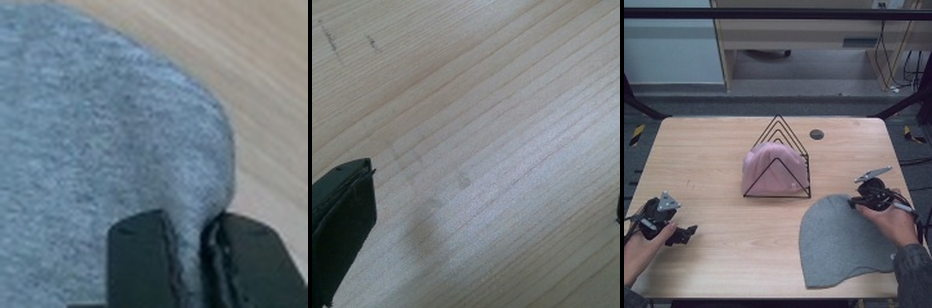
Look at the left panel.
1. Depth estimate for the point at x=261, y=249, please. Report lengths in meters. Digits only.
0.093
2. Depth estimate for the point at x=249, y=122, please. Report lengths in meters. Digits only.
0.146
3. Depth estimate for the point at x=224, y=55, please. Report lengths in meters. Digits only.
0.152
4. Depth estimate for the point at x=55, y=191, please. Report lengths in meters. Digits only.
0.123
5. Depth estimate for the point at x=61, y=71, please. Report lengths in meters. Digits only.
0.140
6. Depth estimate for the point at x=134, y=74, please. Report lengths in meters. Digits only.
0.130
